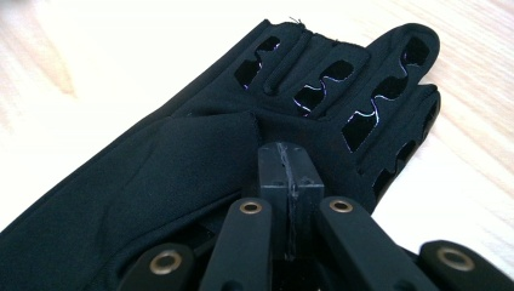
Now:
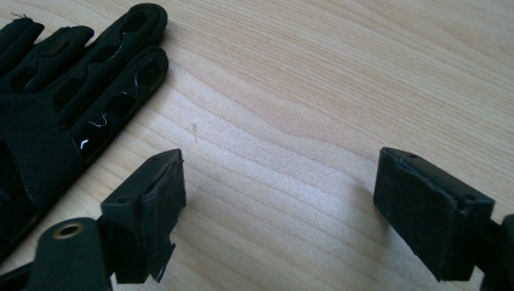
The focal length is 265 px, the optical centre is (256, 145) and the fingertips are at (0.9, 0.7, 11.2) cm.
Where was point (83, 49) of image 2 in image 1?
[357, 72]
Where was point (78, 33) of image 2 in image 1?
[359, 55]
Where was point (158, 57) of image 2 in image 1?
[437, 100]
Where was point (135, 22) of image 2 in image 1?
[414, 50]
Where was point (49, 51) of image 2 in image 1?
[330, 71]
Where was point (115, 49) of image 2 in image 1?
[402, 84]
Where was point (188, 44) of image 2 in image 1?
[434, 76]
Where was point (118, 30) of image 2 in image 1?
[397, 58]
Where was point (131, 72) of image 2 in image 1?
[418, 116]
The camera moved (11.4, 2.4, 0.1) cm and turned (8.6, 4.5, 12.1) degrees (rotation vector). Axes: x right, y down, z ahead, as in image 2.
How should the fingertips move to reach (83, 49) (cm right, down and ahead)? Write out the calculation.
In image 1: (357, 72)
Lens distortion: small
With the camera's turn undone = (357, 72) rotated by (-8.6, -4.5, -12.1) degrees = (319, 98)
Parallax in x = 319 - 83 = 236 px
Pixels from centre = 319 - 256 = 63 px
Depth = (focal length * move right - pixels from centre * move ahead) / parallax = (265 * 11.4 - 63 * 0.1) / 236 = (3021 - 6.3) / 236 = 3014.7 / 236 = 12.8 cm
Right of the camera ~ -8.5 cm
Down from the camera ~ -4.7 cm
From the fingertips = (right, down, depth) - fingertips = (-8.5, -4.7, 12.8) - (0.9, 0.7, 11.2) = (-9.4, -5.4, 1.6) cm
Would the fingertips close on that exact spot? no
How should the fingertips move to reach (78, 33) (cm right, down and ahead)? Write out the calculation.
In image 1: (359, 55)
Lens distortion: small
With the camera's turn undone = (359, 55) rotated by (-8.6, -4.5, -12.1) degrees = (317, 83)
Parallax in x = 317 - 78 = 239 px
Pixels from centre = 317 - 256 = 61 px
Depth = (focal length * move right - pixels from centre * move ahead) / parallax = (265 * 11.4 - 61 * 0.1) / 239 = (3021 - 6.1) / 239 = 3014.9 / 239 = 12.6 cm
Right of the camera ~ -8.6 cm
Down from the camera ~ -5.4 cm
From the fingertips = (right, down, depth) - fingertips = (-8.6, -5.4, 12.6) - (0.9, 0.7, 11.2) = (-9.5, -6.1, 1.4) cm
Would the fingertips close on that exact spot? no
